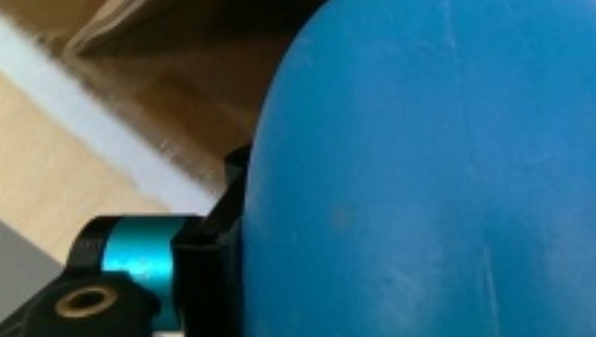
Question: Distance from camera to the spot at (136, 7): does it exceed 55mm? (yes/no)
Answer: Yes.

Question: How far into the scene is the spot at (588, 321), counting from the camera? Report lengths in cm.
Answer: ~6cm.

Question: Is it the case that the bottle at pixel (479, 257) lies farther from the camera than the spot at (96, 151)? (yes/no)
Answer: No.

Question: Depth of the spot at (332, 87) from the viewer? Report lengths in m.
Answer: ~0.08m.

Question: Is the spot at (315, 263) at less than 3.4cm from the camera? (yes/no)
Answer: No.

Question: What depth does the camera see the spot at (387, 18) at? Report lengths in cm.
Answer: ~8cm.

